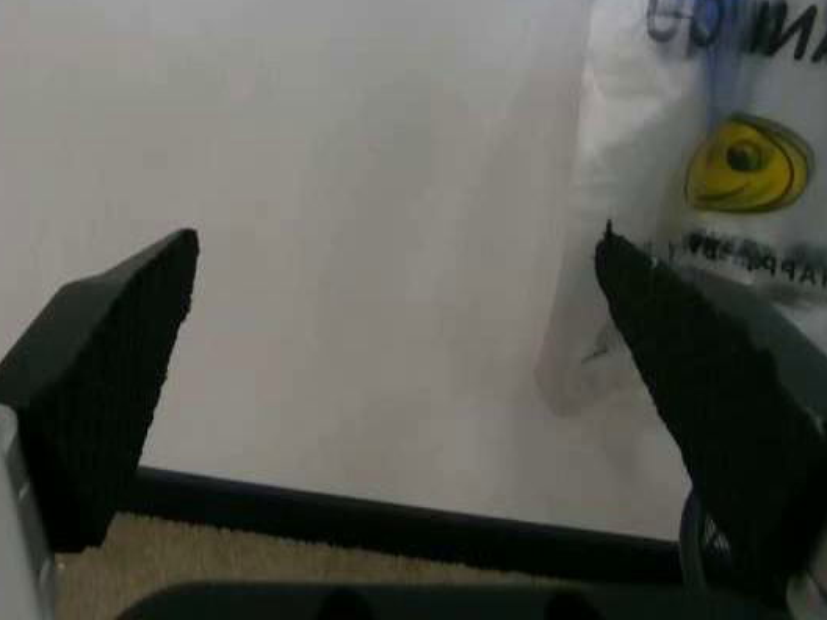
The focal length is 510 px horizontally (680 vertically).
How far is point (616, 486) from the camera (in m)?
0.52
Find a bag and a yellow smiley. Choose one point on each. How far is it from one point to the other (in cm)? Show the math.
Bag: pixel (716, 154), depth: about 42.2 cm
Yellow smiley: pixel (754, 166), depth: about 41.6 cm
Gap in the image plane: about 2.8 cm
Depth gap = 42.2 - 41.6 = 0.6 cm
Straight-line distance = sqrt(gap in the image plane^2 + depth gap^2) = sqrt(2.8^2 + 0.6^2) = 2.9 cm
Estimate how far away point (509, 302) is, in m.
0.48
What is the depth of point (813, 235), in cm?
41.7
